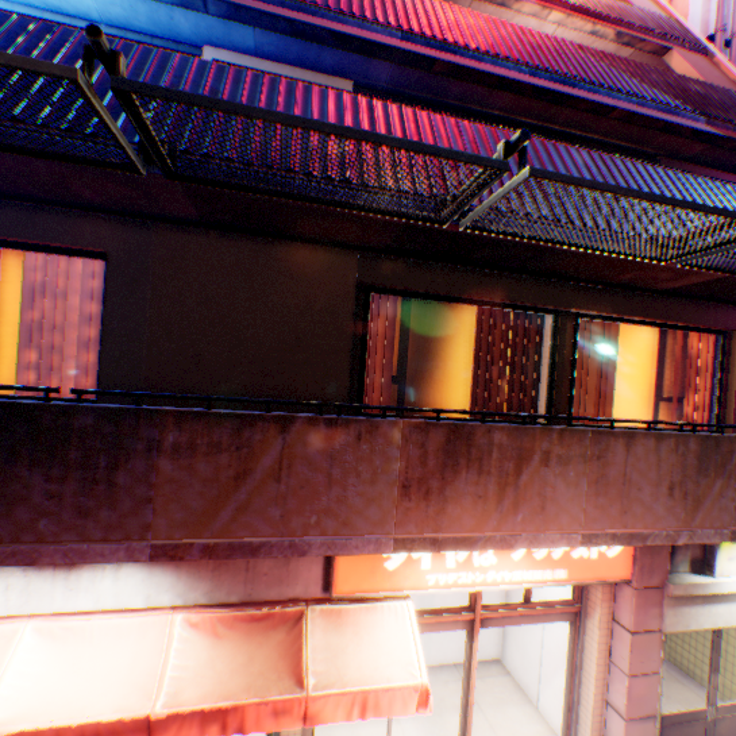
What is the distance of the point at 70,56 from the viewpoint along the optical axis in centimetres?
413

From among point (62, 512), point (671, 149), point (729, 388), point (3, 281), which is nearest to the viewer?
point (62, 512)

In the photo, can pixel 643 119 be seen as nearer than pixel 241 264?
No

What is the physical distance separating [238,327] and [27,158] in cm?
215

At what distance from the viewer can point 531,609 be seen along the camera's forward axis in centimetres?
589

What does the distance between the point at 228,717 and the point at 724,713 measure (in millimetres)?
7188

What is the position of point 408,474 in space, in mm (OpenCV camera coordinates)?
(381, 984, 3906)

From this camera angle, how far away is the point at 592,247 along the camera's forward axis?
4.32m

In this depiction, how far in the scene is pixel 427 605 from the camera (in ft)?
27.8

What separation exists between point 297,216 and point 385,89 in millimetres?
4275

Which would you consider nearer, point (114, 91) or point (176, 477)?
point (114, 91)

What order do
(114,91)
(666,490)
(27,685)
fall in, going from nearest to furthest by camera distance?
1. (114,91)
2. (27,685)
3. (666,490)

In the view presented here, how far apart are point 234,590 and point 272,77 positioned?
18.0 feet

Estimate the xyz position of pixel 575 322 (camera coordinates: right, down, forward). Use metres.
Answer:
(2.92, -0.63, 5.90)

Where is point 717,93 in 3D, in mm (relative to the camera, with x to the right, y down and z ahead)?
(6771, -5278, 8120)

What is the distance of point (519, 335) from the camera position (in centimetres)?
598

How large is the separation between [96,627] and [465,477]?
3872 millimetres

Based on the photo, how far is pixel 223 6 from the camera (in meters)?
5.64

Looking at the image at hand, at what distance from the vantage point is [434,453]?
3.95 m

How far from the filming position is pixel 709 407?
22.9 ft

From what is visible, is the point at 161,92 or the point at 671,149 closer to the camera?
the point at 161,92

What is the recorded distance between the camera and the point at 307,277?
5.07m

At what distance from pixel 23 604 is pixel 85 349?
2.57 metres
